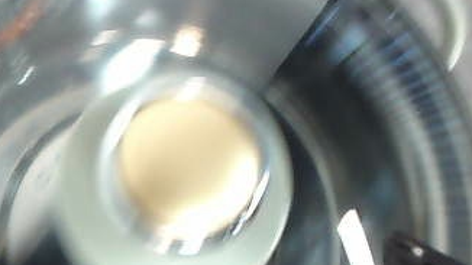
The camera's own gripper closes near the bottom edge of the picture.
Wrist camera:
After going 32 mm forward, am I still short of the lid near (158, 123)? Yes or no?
Yes
